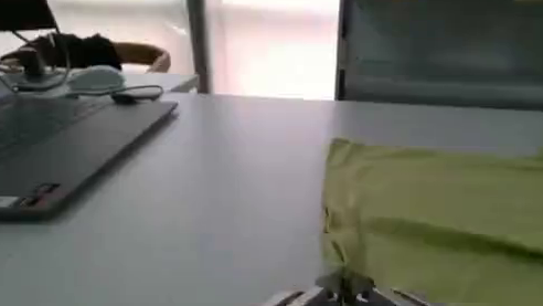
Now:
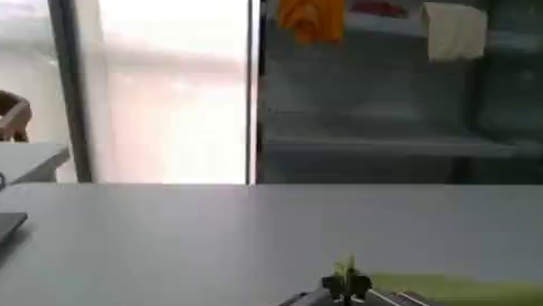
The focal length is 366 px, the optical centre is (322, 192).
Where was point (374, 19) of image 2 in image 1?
out of view
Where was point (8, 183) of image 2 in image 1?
[164, 92]
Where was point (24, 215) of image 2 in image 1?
[176, 103]
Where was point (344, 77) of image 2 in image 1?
[432, 26]
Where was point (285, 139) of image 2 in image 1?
[366, 81]
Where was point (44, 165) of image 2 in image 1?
[184, 85]
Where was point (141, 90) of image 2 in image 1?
[251, 44]
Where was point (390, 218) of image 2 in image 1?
[426, 124]
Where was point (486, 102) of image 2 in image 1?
out of view
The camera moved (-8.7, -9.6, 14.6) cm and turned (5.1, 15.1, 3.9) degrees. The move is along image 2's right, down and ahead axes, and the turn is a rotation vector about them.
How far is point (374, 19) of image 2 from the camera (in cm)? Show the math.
In image 1: out of view, so can't triangulate
Estimated depth ≈ 104.5 cm
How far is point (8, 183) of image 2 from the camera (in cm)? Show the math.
In image 1: (164, 92)
Lens distortion: small
Without the rotation = (164, 92) rotated by (-5.1, -15.1, -3.9) degrees = (30, 129)
Shift in y = 129 - 183 = -54 px
Pixels from centre = 129 - 192 = -63 px
Depth = (focal length · move down - pixels from centre · move ahead) / shift = (366 · (-9.6) - (-63) · 14.6) / (-54) = (-3513.6 - (-919.8)) / (-54) = -2593.8 / (-54) = 48.0 cm
